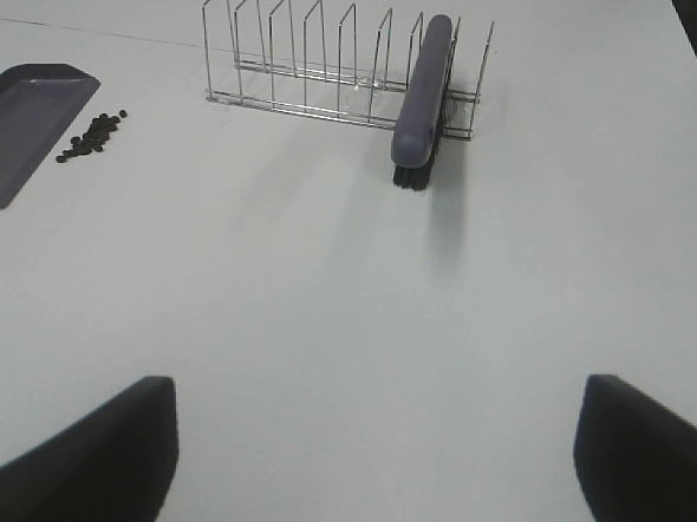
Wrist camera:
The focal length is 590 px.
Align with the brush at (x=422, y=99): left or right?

right

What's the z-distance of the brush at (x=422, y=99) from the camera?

about 48.7 centimeters

